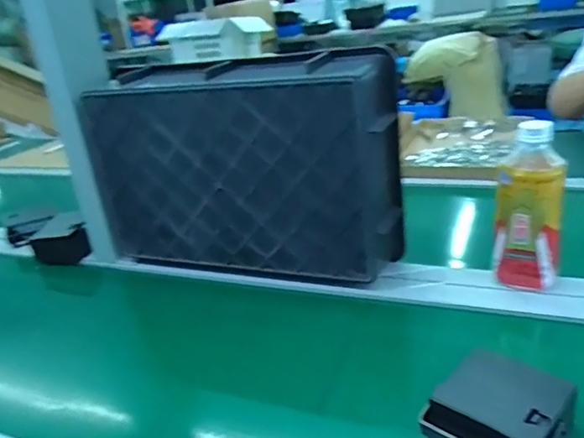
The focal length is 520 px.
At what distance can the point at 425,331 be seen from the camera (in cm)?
89.8

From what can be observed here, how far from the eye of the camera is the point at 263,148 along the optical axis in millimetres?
608

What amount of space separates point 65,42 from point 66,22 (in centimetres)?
2.7

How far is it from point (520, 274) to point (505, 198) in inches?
3.99

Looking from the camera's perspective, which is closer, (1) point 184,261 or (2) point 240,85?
(2) point 240,85

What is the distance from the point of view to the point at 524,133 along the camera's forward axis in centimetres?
56.0

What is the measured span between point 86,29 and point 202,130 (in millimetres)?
283

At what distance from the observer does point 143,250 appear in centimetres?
76.3

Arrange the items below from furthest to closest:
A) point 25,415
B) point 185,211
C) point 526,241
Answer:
point 25,415 → point 185,211 → point 526,241

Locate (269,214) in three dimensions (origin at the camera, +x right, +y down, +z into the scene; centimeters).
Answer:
(-2.7, -0.6, 63.7)

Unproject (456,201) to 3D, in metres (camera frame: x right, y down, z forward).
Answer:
(0.369, -0.039, 1.173)

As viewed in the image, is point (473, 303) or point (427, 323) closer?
point (473, 303)

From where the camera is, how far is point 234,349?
970mm

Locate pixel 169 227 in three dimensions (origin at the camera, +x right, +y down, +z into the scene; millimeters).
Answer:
(-166, 12, 706)

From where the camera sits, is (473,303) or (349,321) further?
(349,321)

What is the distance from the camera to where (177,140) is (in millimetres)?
638

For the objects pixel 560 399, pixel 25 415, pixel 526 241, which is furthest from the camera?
pixel 25 415

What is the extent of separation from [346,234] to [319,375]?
0.476 metres

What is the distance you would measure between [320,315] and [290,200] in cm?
38.3

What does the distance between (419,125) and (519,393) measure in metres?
0.944

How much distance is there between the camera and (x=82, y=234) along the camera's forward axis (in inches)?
32.29

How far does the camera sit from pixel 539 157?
0.552 m

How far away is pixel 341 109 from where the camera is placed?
53.8 cm
